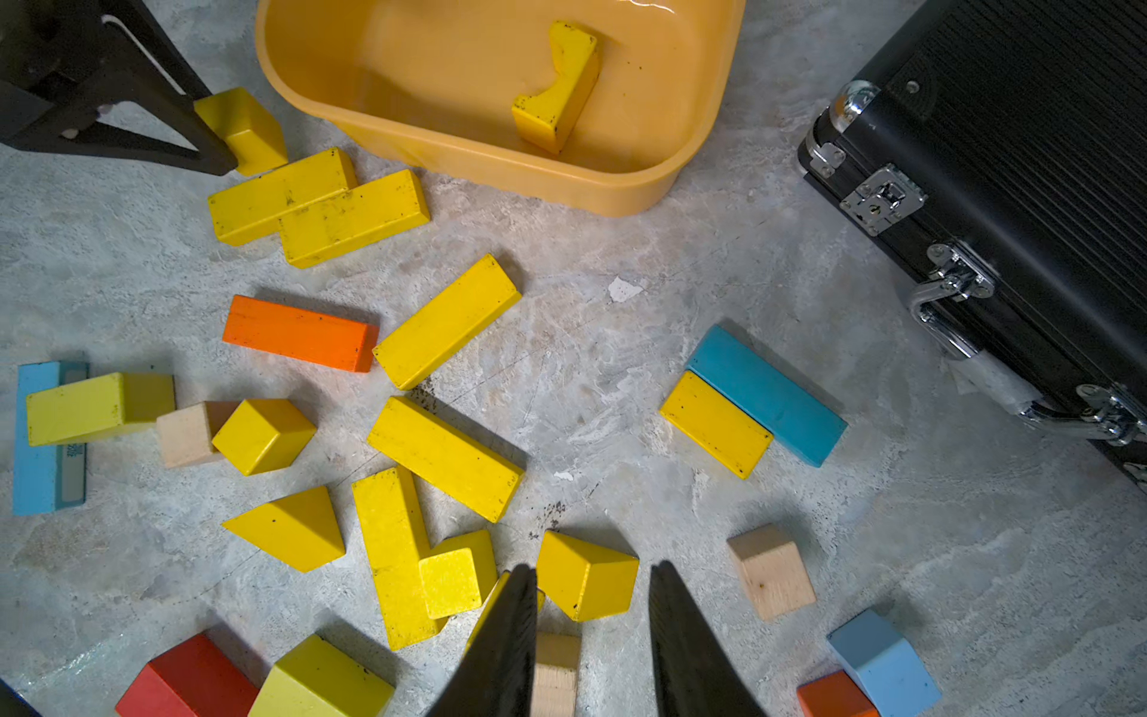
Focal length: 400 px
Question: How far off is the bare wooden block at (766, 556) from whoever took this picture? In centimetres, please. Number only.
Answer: 20.8

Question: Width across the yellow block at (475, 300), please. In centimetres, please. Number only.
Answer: 3.2

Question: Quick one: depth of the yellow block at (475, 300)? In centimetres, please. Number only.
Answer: 24.2

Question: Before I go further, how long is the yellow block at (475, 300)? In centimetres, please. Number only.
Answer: 8.9

